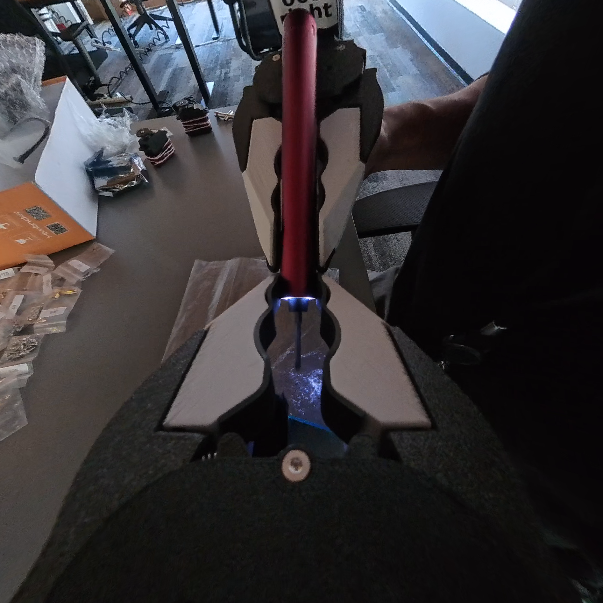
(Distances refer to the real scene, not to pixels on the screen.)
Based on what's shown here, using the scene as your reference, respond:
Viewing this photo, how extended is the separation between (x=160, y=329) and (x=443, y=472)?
0.918ft

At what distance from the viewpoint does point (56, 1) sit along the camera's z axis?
1.481 meters

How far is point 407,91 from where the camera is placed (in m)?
1.960

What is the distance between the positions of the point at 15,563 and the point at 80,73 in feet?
8.007

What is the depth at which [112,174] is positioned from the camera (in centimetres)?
38.9

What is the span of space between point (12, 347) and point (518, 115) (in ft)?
1.551

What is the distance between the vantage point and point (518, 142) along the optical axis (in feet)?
0.472

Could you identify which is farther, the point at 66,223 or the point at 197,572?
the point at 66,223

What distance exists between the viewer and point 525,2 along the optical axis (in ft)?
0.450

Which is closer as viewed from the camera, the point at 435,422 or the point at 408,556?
the point at 408,556

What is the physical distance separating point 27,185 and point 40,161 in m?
0.047

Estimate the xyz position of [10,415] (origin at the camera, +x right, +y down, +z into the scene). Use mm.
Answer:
(-271, 106, 237)

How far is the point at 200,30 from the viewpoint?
3.178m

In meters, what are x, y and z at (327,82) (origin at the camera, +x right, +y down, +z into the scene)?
(0.016, -0.135, 0.157)

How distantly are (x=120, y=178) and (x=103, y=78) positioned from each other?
370.3 cm

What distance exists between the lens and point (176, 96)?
2312 mm

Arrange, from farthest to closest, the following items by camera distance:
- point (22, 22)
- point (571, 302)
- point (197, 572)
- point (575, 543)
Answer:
point (22, 22), point (575, 543), point (571, 302), point (197, 572)

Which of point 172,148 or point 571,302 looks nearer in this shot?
point 571,302

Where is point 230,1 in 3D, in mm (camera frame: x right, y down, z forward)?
(-435, -1820, 1537)

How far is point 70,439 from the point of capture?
22.4 cm

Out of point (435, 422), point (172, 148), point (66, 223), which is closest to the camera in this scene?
point (435, 422)

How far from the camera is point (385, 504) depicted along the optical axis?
1.84 inches

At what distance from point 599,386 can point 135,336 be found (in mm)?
354
